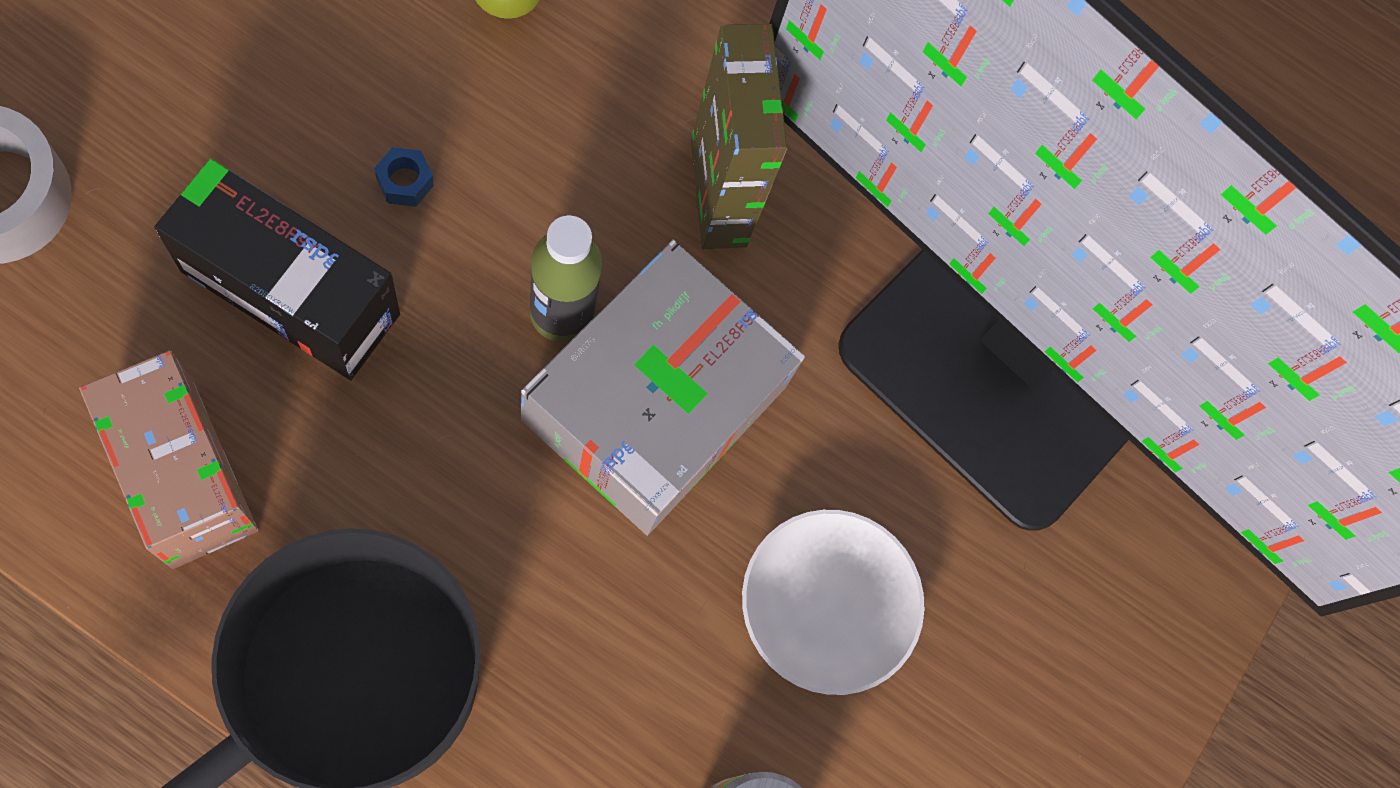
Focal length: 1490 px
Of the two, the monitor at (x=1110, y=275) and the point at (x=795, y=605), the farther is the point at (x=795, y=605).
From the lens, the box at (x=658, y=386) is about 1053 millimetres away.
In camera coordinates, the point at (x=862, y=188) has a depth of 1114 millimetres.
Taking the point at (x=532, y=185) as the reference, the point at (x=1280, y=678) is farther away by 659 millimetres.
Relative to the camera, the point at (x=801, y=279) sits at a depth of 1179 millimetres.
